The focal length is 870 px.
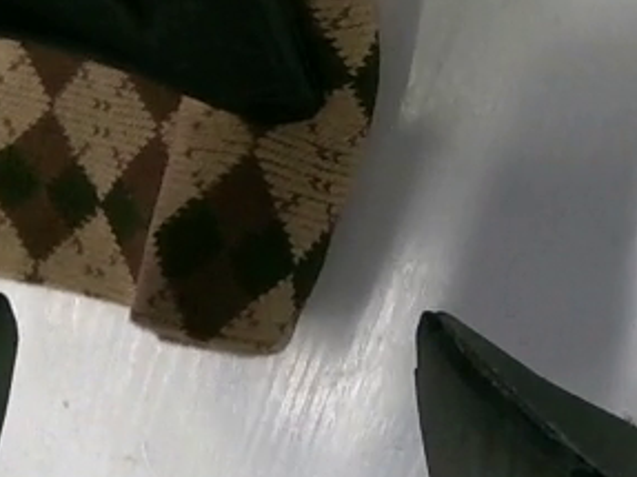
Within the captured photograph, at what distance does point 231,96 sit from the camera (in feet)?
0.505

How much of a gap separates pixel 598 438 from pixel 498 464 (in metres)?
0.015

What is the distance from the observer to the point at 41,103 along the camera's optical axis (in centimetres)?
19.0

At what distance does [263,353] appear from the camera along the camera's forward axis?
17.2 cm

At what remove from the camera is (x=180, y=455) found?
0.204 metres

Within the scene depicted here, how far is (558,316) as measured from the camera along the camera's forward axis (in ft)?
0.574

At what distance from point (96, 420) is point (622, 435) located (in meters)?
0.145

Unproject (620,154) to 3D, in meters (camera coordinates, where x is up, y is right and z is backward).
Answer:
(0.016, 0.056, -0.167)

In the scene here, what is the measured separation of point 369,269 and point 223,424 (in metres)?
0.051

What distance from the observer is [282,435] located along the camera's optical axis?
19.6 cm

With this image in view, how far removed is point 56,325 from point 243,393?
0.050 metres

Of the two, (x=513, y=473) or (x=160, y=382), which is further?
(x=160, y=382)

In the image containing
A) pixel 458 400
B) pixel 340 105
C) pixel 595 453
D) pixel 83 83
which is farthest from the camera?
pixel 83 83

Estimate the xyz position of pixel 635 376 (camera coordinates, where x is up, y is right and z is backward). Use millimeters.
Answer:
(-26, 61, -173)

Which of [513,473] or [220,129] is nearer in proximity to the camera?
[513,473]

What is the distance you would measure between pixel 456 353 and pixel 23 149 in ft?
0.379

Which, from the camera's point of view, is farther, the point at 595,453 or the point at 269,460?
the point at 269,460

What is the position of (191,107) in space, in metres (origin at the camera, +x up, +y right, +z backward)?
(0.026, -0.025, -0.169)

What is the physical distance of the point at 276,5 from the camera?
138 mm

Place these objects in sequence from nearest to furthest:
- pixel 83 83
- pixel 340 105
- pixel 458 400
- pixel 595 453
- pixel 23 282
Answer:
1. pixel 595 453
2. pixel 458 400
3. pixel 340 105
4. pixel 83 83
5. pixel 23 282

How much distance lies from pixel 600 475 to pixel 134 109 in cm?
12.9

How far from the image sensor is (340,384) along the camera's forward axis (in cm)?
19.0

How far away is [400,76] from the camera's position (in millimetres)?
175
